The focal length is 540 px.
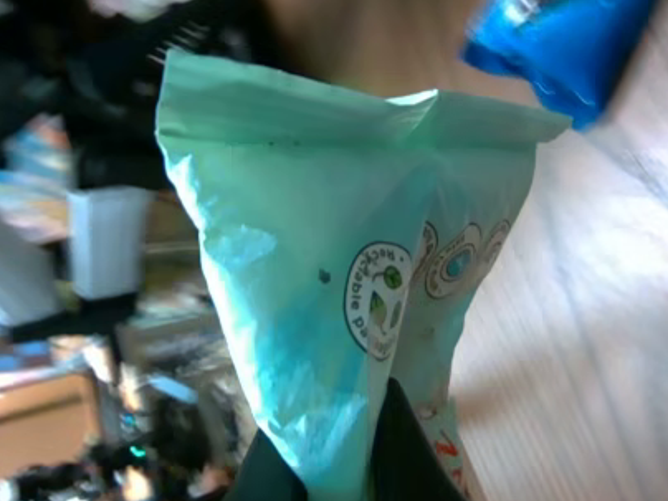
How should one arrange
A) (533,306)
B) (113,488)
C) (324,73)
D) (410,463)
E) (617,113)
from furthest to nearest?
1. (113,488)
2. (324,73)
3. (533,306)
4. (617,113)
5. (410,463)

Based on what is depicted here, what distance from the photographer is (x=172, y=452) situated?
4.363 feet

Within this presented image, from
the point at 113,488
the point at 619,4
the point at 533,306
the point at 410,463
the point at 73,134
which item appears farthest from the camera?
the point at 113,488

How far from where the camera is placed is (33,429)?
3.409 meters

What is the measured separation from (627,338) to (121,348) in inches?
58.68

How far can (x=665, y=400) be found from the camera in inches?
7.78

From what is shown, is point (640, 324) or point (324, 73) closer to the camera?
point (640, 324)

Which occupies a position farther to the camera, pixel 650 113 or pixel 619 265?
pixel 619 265

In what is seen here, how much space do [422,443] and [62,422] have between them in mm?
3959

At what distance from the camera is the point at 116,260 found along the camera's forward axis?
45.3cm

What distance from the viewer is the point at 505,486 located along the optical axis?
11.15 inches

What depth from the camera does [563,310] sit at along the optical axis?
9.09 inches

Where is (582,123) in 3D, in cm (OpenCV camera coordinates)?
(9.3, -4.8, 19.9)

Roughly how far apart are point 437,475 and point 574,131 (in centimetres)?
18.1

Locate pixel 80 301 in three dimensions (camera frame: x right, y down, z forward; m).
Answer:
(-0.236, 0.047, 0.495)

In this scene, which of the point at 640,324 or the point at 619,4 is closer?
the point at 619,4

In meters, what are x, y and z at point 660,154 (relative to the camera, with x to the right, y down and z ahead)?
(0.111, -0.033, 0.183)

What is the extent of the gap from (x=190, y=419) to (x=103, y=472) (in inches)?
9.84

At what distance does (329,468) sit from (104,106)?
0.214 metres

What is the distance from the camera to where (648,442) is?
0.207 m

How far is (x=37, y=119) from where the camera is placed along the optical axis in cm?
28.2

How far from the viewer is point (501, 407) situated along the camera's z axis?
0.901 feet

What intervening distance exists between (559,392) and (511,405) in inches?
1.30
